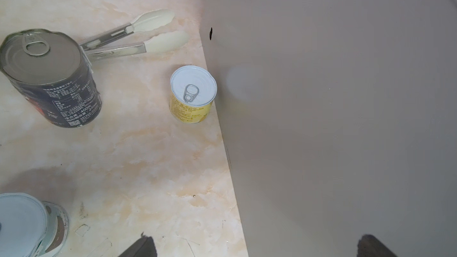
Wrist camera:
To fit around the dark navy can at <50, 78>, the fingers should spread 8 cm.
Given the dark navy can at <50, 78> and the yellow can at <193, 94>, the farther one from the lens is the yellow can.
